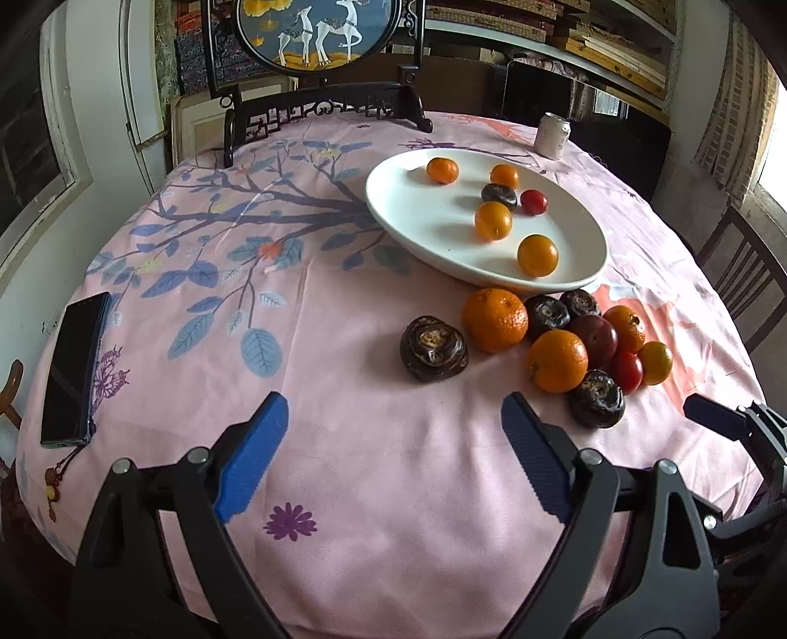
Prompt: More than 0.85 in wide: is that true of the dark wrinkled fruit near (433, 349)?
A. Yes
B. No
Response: A

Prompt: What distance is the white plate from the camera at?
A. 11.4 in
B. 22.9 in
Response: A

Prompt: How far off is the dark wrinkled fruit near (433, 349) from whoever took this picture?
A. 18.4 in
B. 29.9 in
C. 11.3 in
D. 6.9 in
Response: D

